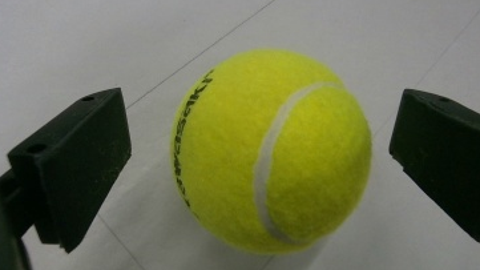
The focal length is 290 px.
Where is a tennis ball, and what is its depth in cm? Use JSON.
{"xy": [271, 135], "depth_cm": 7.0}
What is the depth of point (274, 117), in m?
0.071
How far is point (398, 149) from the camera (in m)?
0.090
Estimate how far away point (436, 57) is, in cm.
17.0
